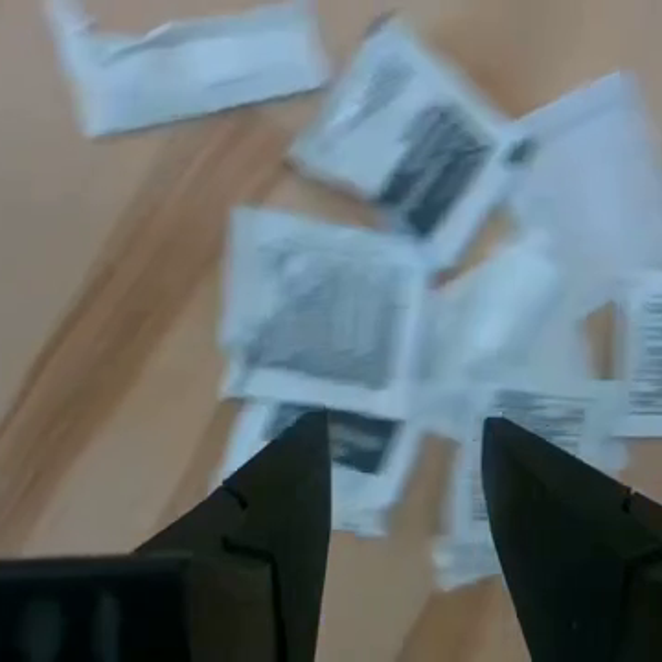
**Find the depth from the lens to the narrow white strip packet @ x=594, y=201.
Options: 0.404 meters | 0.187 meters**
0.187 meters

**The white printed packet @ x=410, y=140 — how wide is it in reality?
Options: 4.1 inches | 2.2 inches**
2.2 inches

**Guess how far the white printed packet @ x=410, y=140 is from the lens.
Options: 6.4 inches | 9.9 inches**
6.4 inches

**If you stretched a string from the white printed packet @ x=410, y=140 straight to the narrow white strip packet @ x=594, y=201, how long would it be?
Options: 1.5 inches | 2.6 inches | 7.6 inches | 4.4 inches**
2.6 inches

